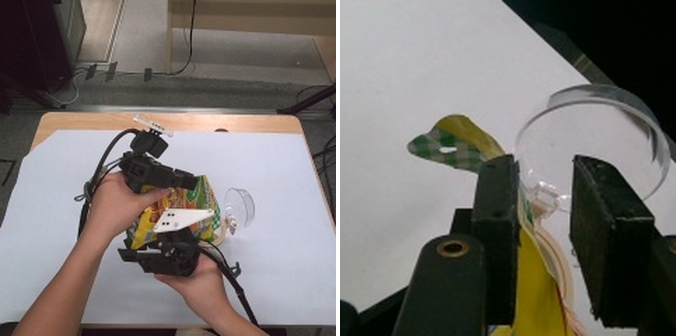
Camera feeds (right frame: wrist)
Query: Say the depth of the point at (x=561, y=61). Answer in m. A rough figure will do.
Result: 0.47 m
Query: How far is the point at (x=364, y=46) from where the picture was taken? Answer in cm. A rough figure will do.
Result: 35 cm
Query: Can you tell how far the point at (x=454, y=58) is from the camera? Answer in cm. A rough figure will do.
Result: 39 cm
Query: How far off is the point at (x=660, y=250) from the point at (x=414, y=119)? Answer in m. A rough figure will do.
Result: 0.29 m
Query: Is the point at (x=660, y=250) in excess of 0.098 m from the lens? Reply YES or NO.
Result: NO
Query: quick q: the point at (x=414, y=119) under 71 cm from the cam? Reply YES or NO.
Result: YES
